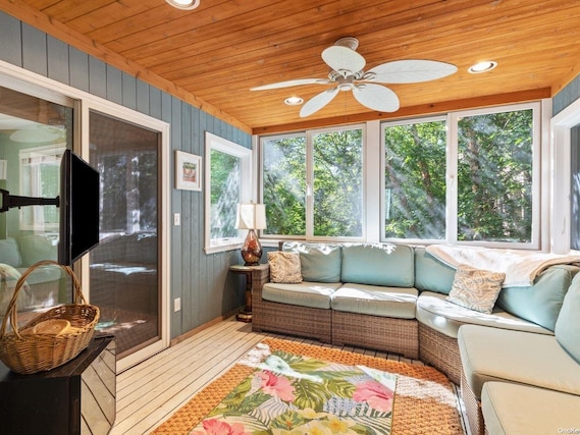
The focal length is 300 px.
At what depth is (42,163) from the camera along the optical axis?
183cm

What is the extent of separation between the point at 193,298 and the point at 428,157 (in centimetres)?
309

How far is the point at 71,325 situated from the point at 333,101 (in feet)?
9.90

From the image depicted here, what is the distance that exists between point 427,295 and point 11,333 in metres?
2.95

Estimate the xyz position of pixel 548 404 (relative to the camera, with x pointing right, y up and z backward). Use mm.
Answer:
(1038, -754, -1247)

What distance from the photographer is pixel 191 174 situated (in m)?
3.03

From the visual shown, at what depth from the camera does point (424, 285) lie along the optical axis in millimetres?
3106

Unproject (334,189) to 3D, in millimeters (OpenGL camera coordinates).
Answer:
(581, 363, -3954)

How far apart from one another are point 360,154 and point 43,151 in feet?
10.5

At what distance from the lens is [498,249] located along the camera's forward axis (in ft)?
10.3

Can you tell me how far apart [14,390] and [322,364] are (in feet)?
6.54

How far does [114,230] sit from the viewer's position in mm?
2295

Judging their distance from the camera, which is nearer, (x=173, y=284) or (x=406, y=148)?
(x=173, y=284)

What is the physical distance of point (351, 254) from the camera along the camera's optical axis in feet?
11.3

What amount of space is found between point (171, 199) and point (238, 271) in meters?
1.14

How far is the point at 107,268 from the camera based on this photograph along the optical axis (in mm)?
2247

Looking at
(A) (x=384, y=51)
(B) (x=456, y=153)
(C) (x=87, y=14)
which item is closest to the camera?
(C) (x=87, y=14)

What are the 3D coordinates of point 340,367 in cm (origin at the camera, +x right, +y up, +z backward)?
(41, -122, -244)

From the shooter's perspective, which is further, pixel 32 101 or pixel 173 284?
pixel 173 284

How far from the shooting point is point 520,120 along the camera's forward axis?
10.5 feet

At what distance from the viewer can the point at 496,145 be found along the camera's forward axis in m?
3.27

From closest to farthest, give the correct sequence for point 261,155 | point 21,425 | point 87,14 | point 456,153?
point 21,425, point 87,14, point 456,153, point 261,155
